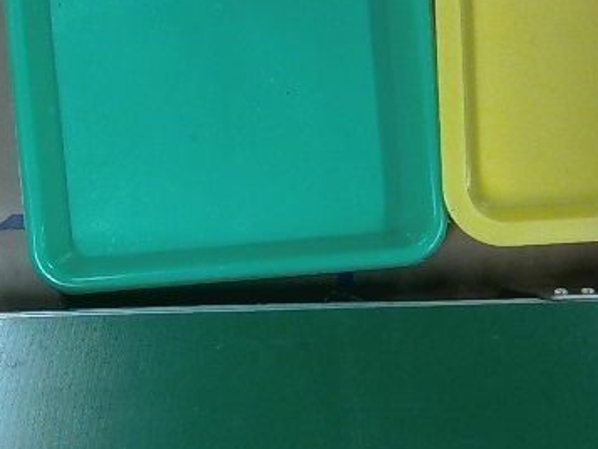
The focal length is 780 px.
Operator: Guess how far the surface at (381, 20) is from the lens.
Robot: Depth: 490 mm.
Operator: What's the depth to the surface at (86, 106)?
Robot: Looks like 479 mm.
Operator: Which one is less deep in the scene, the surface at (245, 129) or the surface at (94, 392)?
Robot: Pretty sure it's the surface at (94, 392).
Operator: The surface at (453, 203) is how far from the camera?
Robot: 468 mm from the camera.
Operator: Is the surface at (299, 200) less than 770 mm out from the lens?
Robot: Yes
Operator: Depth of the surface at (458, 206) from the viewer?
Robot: That's 467 mm.
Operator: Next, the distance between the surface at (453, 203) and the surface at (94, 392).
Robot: Best guess: 232 mm.
